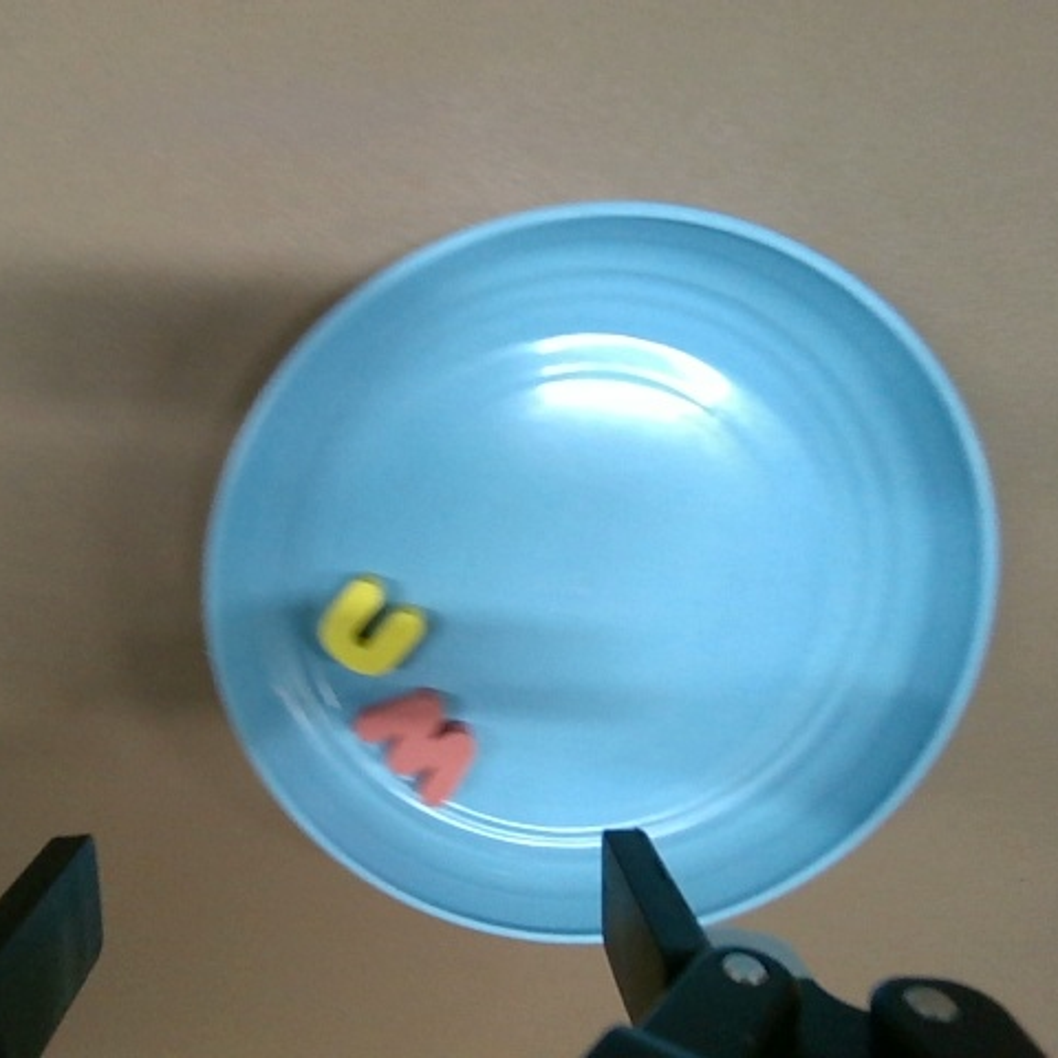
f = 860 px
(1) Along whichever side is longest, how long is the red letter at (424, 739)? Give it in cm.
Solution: around 3 cm
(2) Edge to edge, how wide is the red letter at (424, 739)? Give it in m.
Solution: Something like 0.02 m.
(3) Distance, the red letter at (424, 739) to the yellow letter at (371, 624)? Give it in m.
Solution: 0.04 m
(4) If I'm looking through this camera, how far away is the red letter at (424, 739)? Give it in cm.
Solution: The camera is 24 cm from the red letter at (424, 739).
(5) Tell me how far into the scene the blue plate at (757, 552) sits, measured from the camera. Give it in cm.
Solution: I'd estimate 23 cm.
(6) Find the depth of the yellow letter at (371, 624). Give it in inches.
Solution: The yellow letter at (371, 624) sits about 9 in away.
